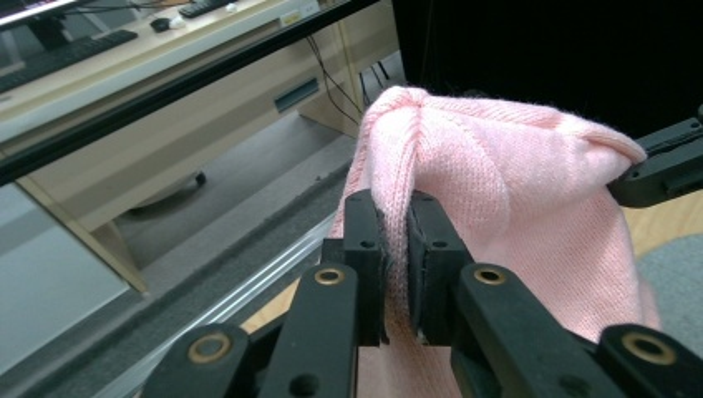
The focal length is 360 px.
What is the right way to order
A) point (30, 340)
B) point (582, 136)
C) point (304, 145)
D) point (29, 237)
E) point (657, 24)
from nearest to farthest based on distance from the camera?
point (582, 136), point (657, 24), point (29, 237), point (30, 340), point (304, 145)

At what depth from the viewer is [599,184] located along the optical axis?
6.50 inches

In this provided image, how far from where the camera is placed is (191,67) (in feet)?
3.710

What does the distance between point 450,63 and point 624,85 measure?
58.1 centimetres

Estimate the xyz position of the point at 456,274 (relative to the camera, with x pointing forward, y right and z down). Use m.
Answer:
(0.079, 0.023, 0.017)

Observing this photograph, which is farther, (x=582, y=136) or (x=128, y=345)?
(x=128, y=345)

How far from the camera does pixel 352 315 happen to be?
0.062 meters

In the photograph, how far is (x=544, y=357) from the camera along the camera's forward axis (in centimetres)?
5.3

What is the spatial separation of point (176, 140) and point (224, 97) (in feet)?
0.726

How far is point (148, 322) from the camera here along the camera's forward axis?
1.233 meters

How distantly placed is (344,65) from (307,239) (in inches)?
29.89

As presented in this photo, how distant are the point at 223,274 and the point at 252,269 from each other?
0.117 meters

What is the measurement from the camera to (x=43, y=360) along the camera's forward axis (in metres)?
1.164

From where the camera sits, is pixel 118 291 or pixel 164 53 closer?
pixel 164 53

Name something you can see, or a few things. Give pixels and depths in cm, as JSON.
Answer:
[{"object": "pink knit", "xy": [498, 181], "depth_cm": 12.5}]

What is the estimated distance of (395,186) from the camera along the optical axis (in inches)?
4.08

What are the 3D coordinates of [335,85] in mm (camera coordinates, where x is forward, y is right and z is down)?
(1563, -71, -495)

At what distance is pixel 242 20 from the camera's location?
116.0cm
